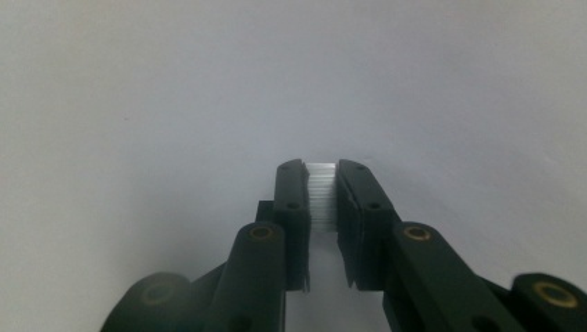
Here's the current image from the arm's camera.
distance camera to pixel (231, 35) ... 146 mm
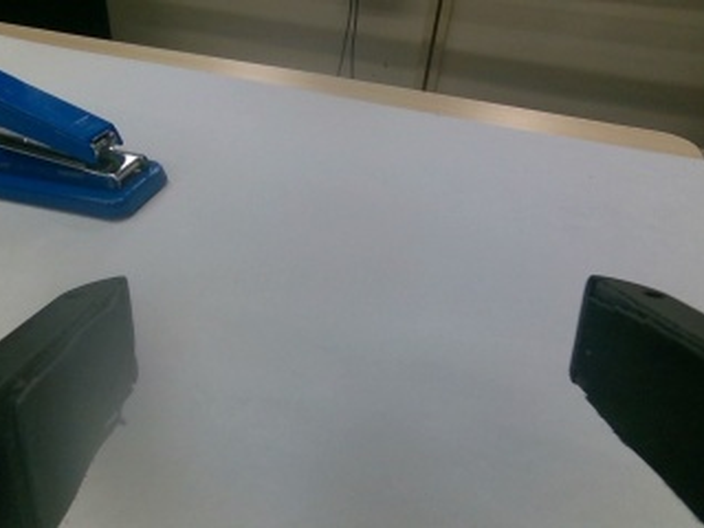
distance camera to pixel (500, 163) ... 314 mm
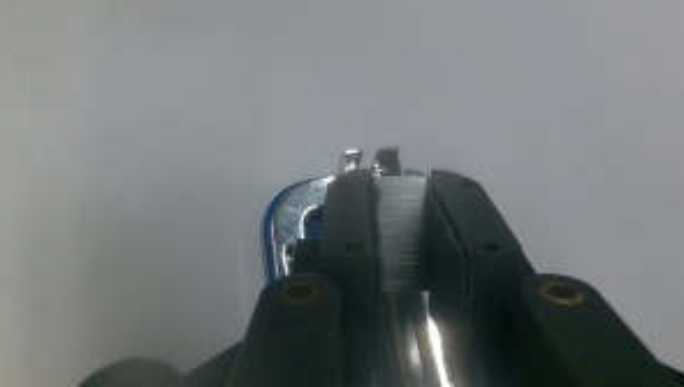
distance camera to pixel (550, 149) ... 173 mm
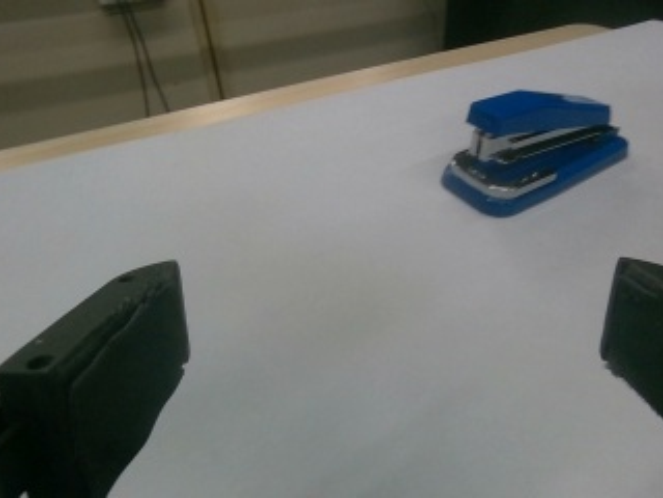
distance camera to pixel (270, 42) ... 1435 mm
